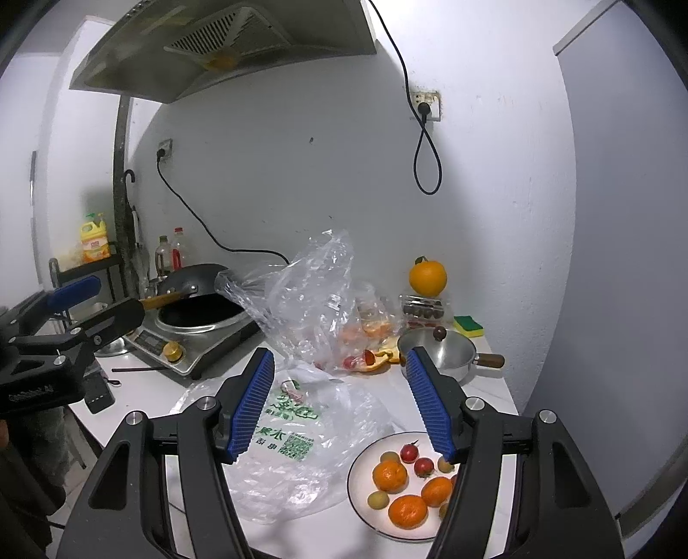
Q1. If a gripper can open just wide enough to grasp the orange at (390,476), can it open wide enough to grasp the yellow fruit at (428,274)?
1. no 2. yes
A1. 1

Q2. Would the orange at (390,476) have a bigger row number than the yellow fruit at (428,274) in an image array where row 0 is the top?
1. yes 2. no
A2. 1

